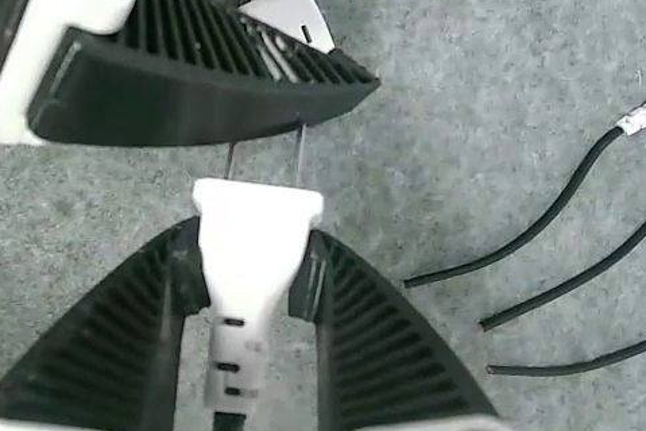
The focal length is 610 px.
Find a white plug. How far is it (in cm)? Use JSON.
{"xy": [250, 280], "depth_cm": 11.2}
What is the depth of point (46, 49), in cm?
8.0
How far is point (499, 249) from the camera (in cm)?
28.0
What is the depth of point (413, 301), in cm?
27.6
